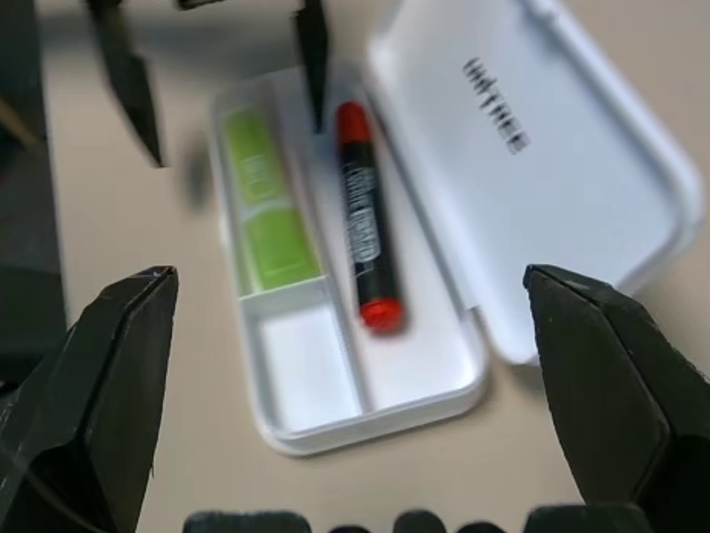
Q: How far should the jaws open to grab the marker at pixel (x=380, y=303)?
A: Around 1.6 cm, I'd say.
